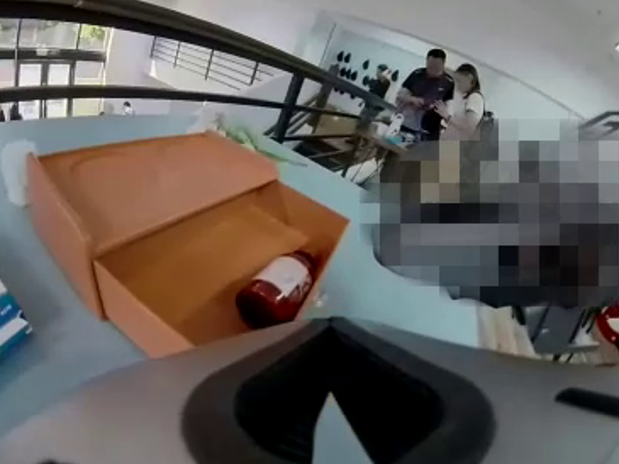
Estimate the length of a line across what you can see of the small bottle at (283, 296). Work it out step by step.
Physical span ≈ 4.4 cm
Endpoints: (259, 272), (298, 311)
Span in the image = √((298 − 259)² + (311 − 272)²) = 55 px
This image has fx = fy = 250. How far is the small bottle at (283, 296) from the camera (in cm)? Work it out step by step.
Depth = focal length × physical span / span in the image = 250 × 4.4 / 55 = 20.0 cm
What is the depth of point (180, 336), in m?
0.119
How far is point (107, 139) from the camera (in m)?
0.354
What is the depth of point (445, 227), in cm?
11.4
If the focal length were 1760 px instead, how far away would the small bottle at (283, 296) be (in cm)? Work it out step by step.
Depth = focal length × physical span / span in the image = 1760 × 4.4 / 55 = 140.8 cm
